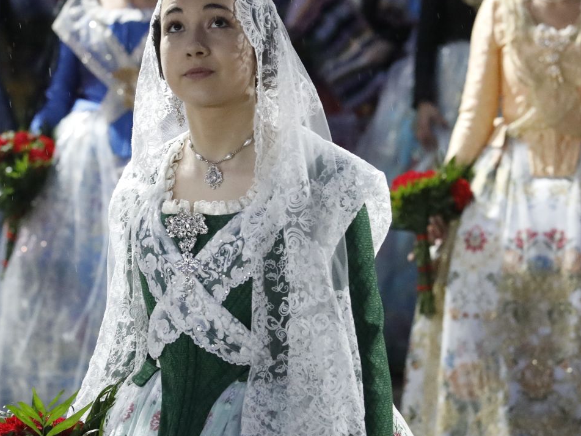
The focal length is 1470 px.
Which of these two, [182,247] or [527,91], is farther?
[527,91]

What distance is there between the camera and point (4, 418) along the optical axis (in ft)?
9.36

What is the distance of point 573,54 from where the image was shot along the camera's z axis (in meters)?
4.80

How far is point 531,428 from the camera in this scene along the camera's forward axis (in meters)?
4.68

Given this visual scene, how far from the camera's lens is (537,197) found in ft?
15.8

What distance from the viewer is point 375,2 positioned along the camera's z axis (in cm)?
823

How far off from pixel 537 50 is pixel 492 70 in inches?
7.3

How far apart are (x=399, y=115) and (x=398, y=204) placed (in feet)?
9.81

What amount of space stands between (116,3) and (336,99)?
2.70 metres

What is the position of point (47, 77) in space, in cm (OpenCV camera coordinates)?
(-106, -61, 633)

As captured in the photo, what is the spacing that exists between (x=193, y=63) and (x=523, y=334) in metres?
2.28

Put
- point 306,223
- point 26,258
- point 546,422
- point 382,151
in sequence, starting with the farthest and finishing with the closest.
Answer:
point 382,151, point 26,258, point 546,422, point 306,223

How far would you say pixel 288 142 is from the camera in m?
2.76

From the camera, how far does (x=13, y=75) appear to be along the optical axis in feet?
30.8

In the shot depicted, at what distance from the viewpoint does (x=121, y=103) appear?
5.53m

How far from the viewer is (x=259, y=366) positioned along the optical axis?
107 inches

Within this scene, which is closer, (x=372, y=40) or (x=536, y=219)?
(x=536, y=219)

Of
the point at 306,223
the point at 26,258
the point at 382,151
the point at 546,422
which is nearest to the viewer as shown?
the point at 306,223

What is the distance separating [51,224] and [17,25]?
3826mm

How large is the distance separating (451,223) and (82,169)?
1495mm

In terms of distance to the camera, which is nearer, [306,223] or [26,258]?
[306,223]

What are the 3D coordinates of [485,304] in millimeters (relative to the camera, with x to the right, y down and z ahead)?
(627, 277, 4759)

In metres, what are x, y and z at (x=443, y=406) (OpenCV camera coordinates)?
(0.49, 0.61, 4.79)
